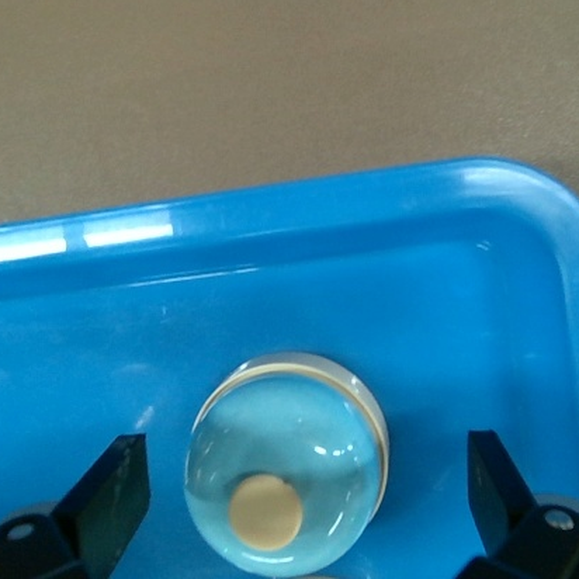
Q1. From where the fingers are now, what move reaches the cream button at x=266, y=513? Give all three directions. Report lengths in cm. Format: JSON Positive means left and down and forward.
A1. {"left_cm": 0.9, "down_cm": 0.7, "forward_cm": -2.5}

